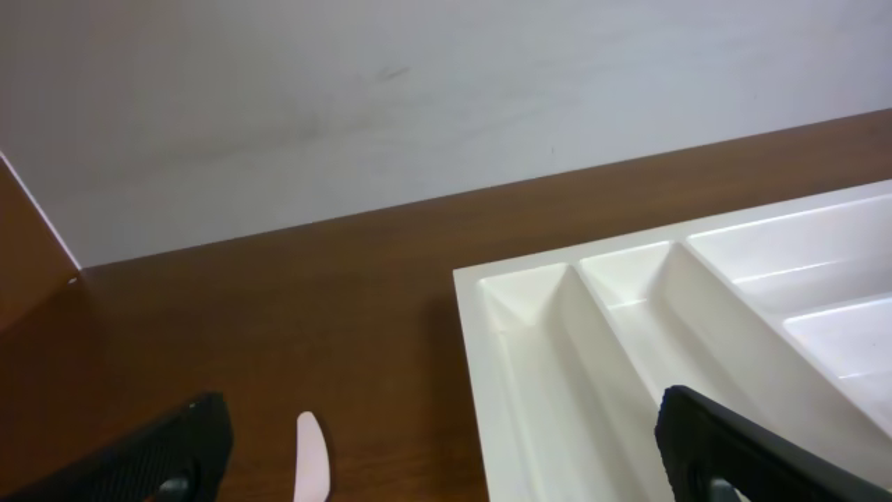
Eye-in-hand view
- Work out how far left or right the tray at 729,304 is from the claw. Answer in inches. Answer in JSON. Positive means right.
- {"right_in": 7.0}
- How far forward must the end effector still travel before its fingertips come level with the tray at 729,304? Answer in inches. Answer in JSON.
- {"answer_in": 6.7}
